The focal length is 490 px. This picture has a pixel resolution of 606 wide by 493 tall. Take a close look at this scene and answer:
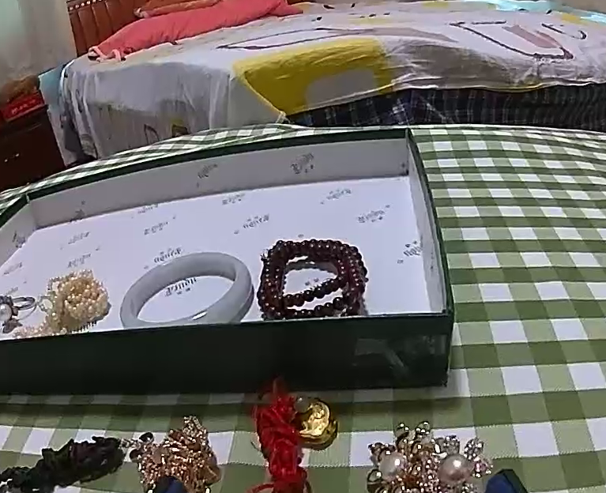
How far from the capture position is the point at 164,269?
0.26 metres

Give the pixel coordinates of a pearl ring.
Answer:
[13, 308]

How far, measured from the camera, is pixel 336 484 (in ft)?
0.46

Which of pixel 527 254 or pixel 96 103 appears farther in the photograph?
pixel 96 103

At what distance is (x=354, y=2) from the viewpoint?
2424 mm

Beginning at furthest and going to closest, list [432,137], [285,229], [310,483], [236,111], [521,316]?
[236,111] > [432,137] > [285,229] > [521,316] > [310,483]

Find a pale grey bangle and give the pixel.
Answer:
(187, 300)

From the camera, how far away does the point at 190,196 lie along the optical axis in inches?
14.61

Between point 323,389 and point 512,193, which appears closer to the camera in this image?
point 323,389

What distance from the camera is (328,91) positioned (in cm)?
61.7

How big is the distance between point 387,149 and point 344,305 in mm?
165

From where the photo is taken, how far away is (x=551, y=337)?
183mm

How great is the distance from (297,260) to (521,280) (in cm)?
11.7

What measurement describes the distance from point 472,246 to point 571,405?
0.12 metres

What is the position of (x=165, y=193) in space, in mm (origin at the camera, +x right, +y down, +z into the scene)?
(-107, -44, 372)

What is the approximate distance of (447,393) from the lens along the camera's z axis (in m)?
0.17

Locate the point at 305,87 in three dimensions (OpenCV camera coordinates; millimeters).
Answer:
(1, -207, 602)

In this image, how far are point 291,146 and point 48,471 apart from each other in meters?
0.26

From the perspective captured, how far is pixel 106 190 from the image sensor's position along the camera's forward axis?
37.8 cm
